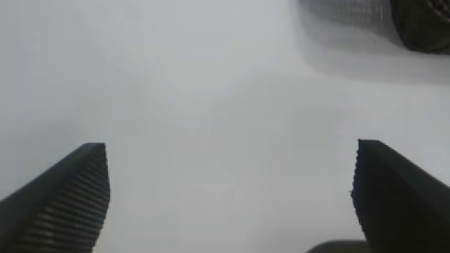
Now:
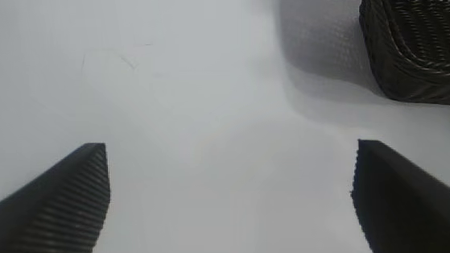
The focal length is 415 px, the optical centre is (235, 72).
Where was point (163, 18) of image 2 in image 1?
out of view
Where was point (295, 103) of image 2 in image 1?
[306, 53]
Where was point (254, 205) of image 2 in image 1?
[259, 164]
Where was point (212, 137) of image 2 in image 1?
[216, 90]
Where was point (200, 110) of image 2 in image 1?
[203, 60]
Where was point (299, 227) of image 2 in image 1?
[306, 187]
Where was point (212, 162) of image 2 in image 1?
[215, 117]
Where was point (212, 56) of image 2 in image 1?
out of view
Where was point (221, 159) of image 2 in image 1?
[225, 115]
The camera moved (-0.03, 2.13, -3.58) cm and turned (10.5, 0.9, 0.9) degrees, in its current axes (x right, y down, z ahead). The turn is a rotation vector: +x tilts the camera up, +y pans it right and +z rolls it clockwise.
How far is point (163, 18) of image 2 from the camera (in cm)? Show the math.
Same point in image 1: out of view, so can't triangulate
Estimated depth ≈ 48.3 cm
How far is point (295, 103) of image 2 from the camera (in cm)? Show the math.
Same point in image 1: (306, 53)
Lens distortion: small
Without the rotation = (306, 53) rotated by (-10.5, -0.9, -0.9) degrees = (300, 128)
Disparity in y = 128 - 103 = 25 px
Pixels from centre = 128 - 72 = 56 px
Depth = (focal length * move down - pixels from centre * move ahead) / disparity = (415 * 2.13 - 56 * (-3.58)) / 25 = (883.95 - (-200.48)) / 25 = 1084.43 / 25 = 43.4 cm
